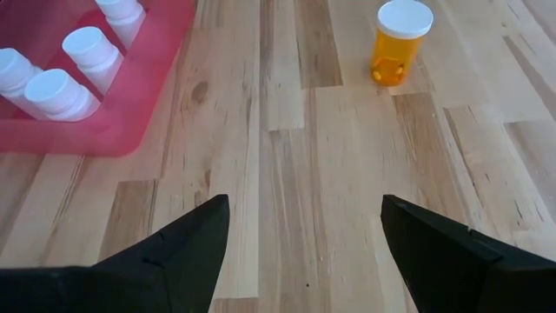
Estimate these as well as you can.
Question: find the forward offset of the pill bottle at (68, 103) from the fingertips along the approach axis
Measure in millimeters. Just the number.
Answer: 139

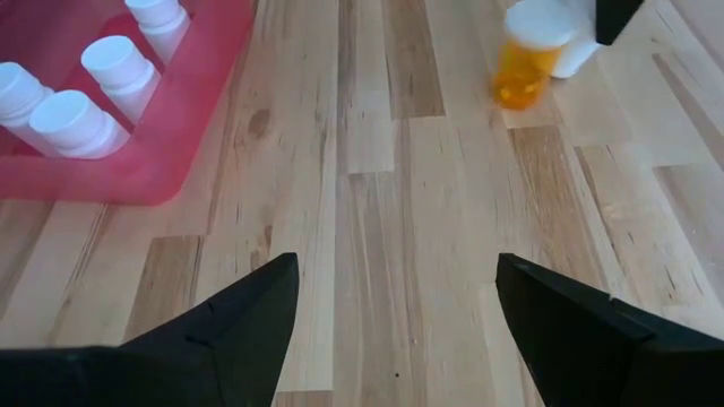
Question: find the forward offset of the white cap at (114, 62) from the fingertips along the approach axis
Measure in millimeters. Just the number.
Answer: 171

